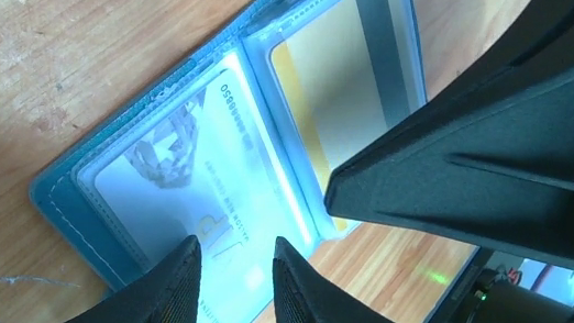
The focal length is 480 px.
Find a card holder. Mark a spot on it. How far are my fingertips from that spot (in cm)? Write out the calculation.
Where the fingertips would meet: pixel (229, 242), depth: about 14.9 cm
Card holder: pixel (208, 162), depth: about 14.6 cm
Ahead = object depth - fingertip depth = 14.6 - 14.9 = -0.3 cm
Right of the fingertips: about -0.6 cm
Down from the fingertips: about -2.5 cm
Distance = sqrt(ahead^2 + right^2 + down^2) = sqrt((-0.3)^2 + (-0.6)^2 + (-2.5)^2) = 2.6 cm
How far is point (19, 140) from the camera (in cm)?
11.4
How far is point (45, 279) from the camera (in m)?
0.129
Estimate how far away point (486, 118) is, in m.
0.127
